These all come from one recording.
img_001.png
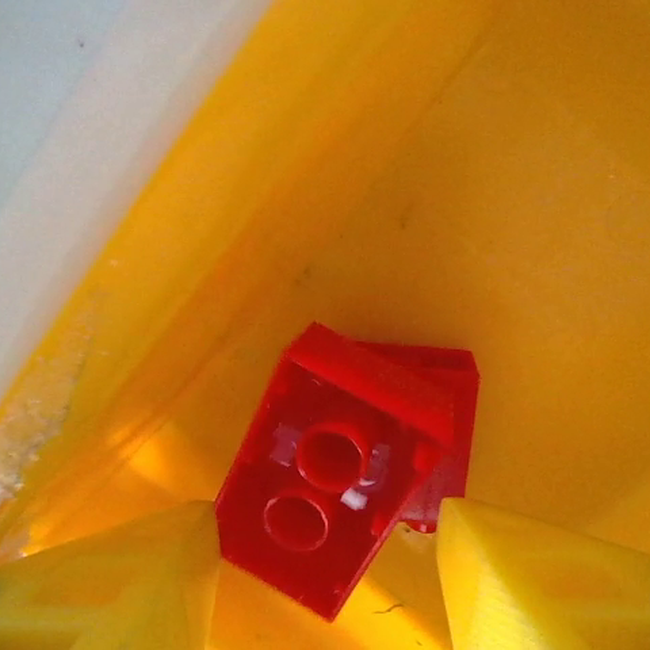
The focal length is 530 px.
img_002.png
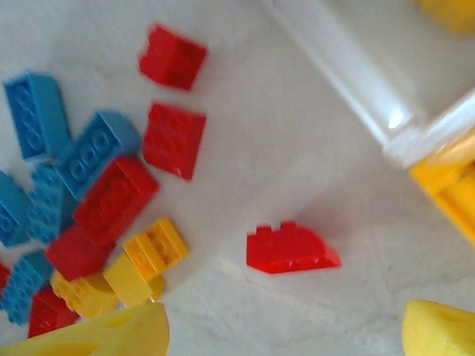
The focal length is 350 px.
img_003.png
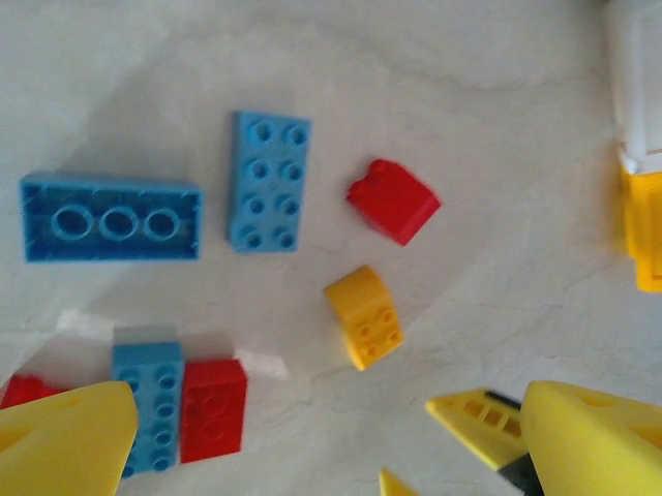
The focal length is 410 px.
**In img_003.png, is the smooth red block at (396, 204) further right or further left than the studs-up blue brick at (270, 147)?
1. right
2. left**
1

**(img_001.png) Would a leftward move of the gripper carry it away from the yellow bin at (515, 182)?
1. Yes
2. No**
1

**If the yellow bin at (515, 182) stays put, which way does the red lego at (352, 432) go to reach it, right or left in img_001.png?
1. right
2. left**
1

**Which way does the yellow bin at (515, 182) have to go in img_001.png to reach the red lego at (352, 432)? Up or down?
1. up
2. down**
2

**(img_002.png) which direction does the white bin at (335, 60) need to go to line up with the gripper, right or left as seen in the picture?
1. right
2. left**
2

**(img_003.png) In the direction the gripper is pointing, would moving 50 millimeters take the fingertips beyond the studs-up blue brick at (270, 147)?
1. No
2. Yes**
1

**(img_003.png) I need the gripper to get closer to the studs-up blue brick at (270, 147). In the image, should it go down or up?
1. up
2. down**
1

